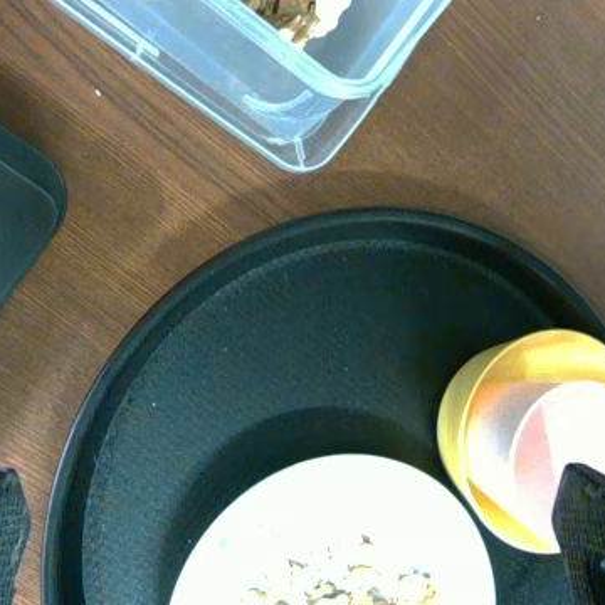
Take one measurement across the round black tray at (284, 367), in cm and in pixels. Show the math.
Real span ≈ 30.4 cm
Edges: (53, 484), (558, 275)
Span in the image = √((558 - 53)² + (484 - 275)²) = 547 px
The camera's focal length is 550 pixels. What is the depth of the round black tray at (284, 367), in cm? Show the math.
Depth = focal length × real span / span in the image = 550 × 30.4 / 547 = 30.6 cm
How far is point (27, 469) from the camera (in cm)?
27.2
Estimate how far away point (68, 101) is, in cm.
28.2
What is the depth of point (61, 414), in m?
0.28
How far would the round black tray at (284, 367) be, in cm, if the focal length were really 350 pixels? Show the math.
Depth = focal length × real span / span in the image = 350 × 30.4 / 547 = 19.5 cm
